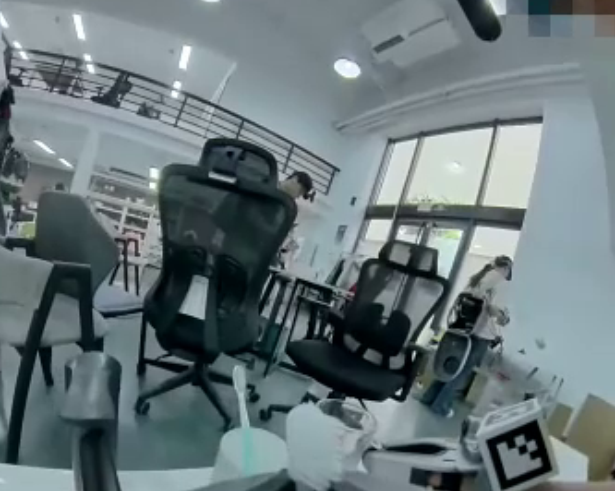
What's the z-distance of the spot at pixel (529,285) from the camera?
A) 2.9 m
B) 5.1 m
Answer: A) 2.9 m
Give me the depth of the spot at pixel (444,159).
A) 5.0 m
B) 2.8 m
C) 1.5 m
Answer: A) 5.0 m
If I'm looking through this camera, how far away is the spot at pixel (152,102)?
A) 5.0 m
B) 2.5 m
Answer: A) 5.0 m
What is the depth value of the spot at pixel (163,120)?
A) 21.1 m
B) 4.9 m
C) 10.2 m
D) 2.4 m
Answer: B) 4.9 m
What's the 3D distance the spot at pixel (494,490) to the spot at pixel (152,102)?
A) 6.5 m
B) 4.5 m
C) 9.2 m
D) 3.2 m
Answer: A) 6.5 m
